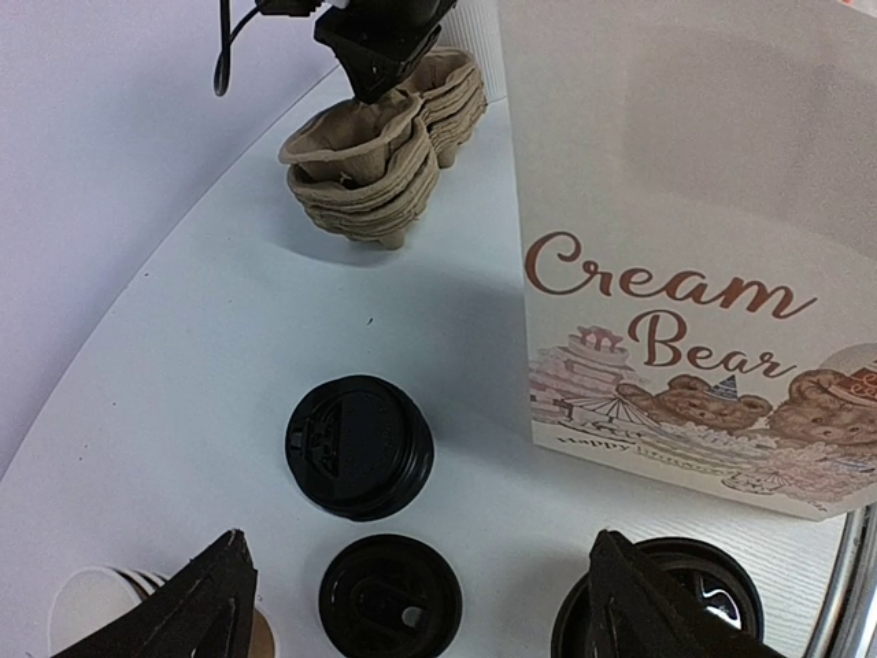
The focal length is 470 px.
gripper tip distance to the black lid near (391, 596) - 18.6 cm.
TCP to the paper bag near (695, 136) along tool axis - 2.5 cm.
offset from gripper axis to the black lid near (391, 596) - Left 2.0 cm and down 16.2 cm.
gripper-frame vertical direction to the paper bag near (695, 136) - Up.
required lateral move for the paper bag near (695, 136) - Right.
